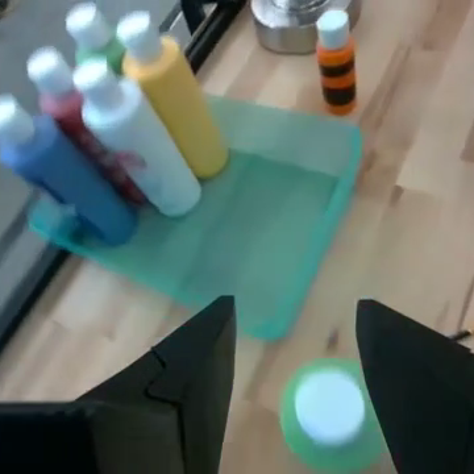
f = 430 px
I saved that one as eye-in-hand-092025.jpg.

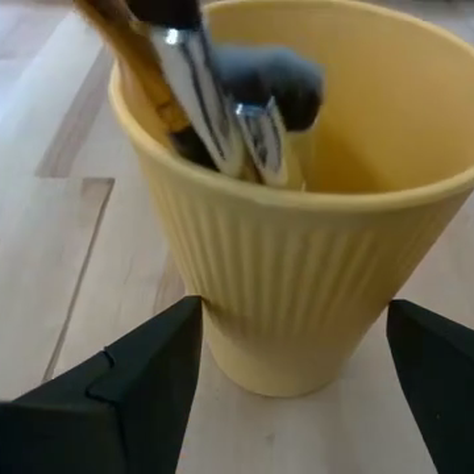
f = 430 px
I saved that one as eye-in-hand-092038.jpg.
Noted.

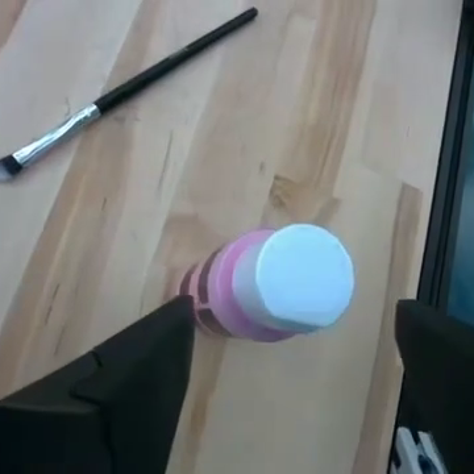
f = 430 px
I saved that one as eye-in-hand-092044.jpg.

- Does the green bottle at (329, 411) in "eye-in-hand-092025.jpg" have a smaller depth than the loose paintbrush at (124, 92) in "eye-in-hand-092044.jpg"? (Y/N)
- Y
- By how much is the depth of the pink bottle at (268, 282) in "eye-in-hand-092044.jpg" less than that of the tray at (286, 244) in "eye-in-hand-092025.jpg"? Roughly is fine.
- 11 inches
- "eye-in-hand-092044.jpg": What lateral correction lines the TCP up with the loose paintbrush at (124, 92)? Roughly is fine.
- left 3 inches
